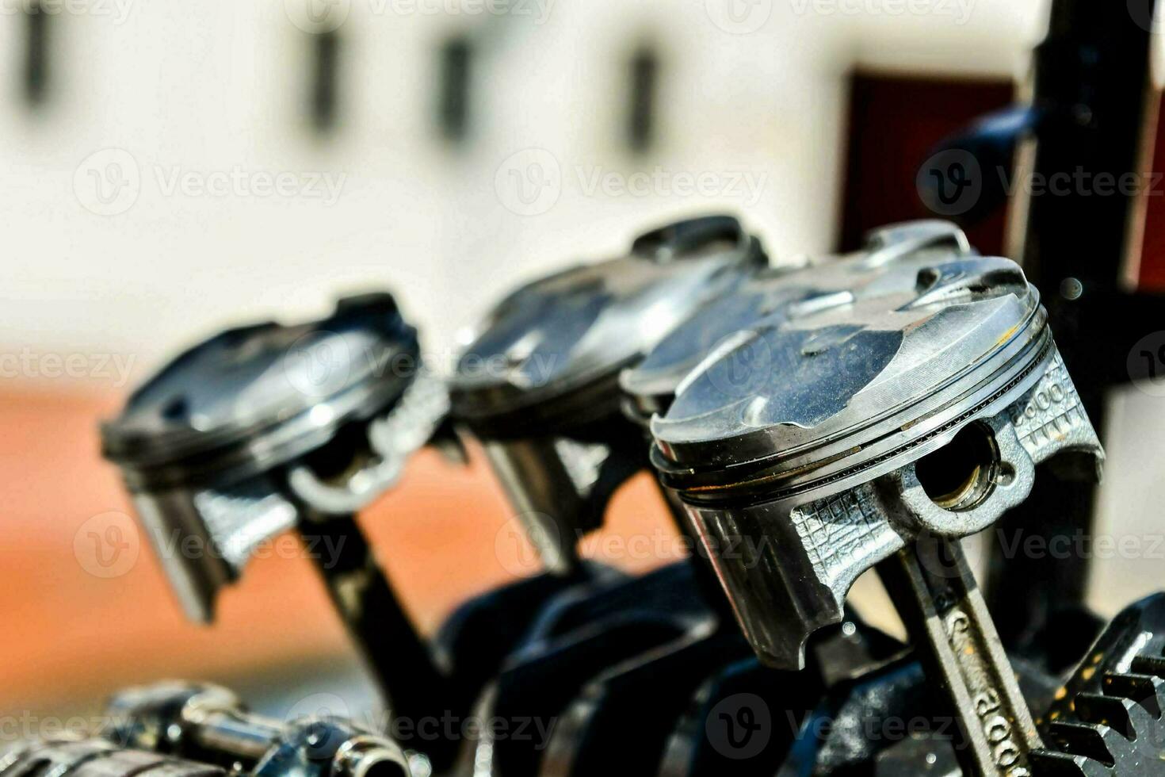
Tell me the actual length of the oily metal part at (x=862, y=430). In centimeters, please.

Approximately 7.4 centimeters

